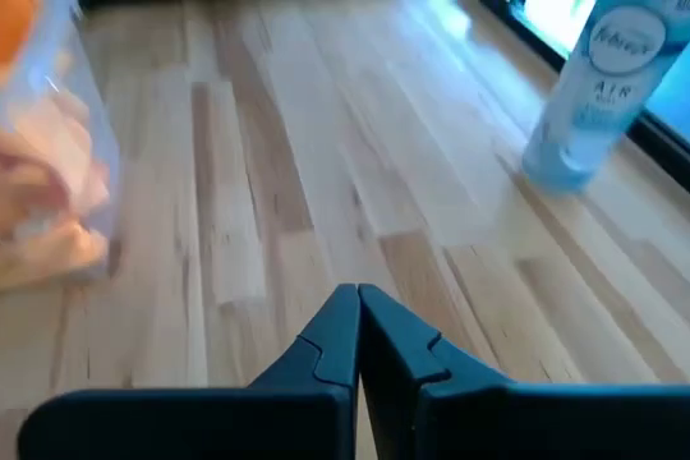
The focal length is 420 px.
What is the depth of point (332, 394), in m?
0.036
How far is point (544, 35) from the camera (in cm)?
49.8
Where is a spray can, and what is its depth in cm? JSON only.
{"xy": [597, 88], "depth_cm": 27.6}
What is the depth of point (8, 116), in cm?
18.5
